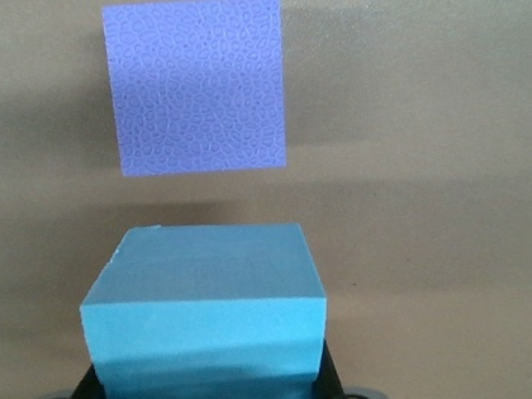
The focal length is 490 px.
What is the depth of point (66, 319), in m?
0.262
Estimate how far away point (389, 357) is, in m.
0.274
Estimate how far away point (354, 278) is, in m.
0.258
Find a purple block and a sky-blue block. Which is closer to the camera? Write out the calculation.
Purple block: pixel (196, 65), depth ≈ 16.6 cm
Sky-blue block: pixel (204, 316), depth ≈ 12.2 cm
Comparison: 12.2 < 16.6
Answer: sky-blue block
